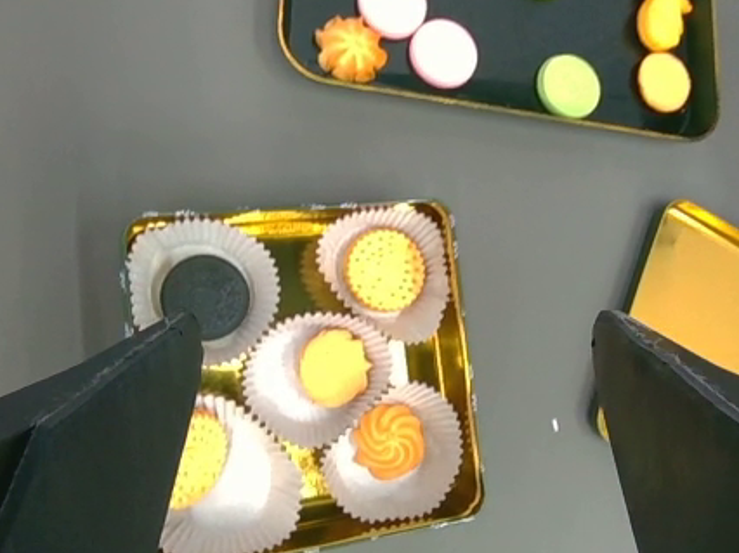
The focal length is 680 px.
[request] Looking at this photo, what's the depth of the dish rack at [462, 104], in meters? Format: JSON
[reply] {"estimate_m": null}
